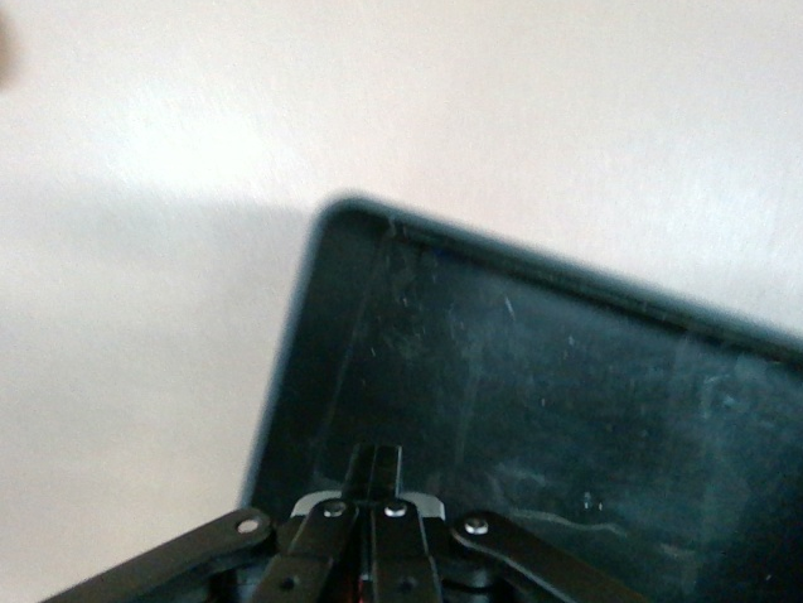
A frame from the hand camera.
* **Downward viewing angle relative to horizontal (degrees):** 79 degrees
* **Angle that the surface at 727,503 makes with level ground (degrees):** 0 degrees
